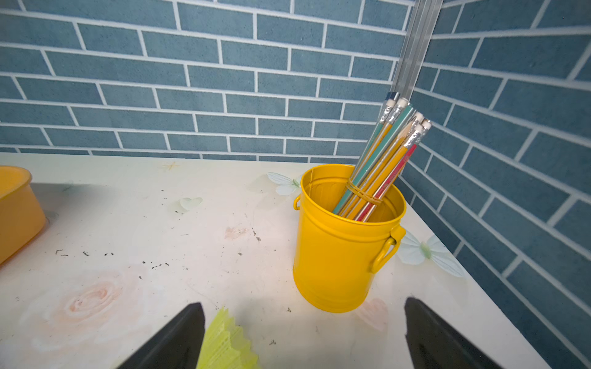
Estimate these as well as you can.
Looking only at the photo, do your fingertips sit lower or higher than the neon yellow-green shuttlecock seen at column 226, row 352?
higher

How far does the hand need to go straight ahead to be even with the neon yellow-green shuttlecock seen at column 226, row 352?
39 mm

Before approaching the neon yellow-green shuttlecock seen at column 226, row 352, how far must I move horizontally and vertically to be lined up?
left: 62 mm and down: 109 mm

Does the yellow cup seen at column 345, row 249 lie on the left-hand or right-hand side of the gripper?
right

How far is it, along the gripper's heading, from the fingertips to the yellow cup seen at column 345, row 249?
72 mm

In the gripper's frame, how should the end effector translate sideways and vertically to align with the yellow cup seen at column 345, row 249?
right: 39 mm and down: 29 mm

